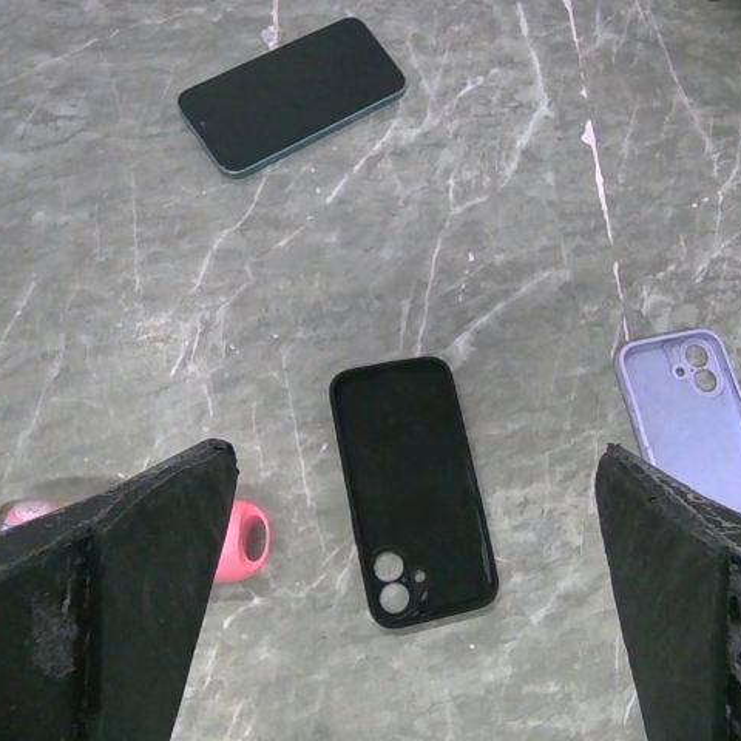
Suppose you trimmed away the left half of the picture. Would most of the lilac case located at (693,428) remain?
yes
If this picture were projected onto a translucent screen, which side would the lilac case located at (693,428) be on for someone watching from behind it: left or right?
left
